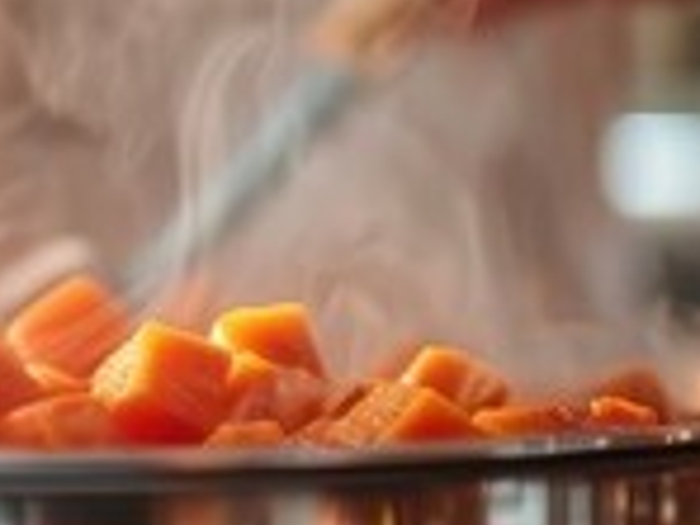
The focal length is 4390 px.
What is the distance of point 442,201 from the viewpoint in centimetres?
189

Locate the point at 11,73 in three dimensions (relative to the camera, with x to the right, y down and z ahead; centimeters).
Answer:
(-14, -8, 185)

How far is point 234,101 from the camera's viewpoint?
1.84m

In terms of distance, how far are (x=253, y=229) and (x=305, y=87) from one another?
60mm

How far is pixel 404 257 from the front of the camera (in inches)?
69.7

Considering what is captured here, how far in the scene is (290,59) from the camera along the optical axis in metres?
1.83

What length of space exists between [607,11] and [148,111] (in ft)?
0.77

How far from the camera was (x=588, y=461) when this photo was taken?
906 mm

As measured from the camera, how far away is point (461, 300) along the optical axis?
1.75 metres

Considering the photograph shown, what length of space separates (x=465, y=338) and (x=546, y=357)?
0.33ft

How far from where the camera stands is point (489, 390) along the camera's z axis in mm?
1042

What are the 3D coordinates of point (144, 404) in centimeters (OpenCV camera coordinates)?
(-5, 3, 99)

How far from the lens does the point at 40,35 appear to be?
1.84 m

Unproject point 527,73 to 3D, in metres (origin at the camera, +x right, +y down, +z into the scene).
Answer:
(0.08, -0.08, 1.94)

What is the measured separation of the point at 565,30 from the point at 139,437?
994 millimetres

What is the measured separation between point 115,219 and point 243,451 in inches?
36.3

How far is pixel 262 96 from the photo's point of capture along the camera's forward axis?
71.8 inches

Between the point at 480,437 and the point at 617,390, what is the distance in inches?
5.8
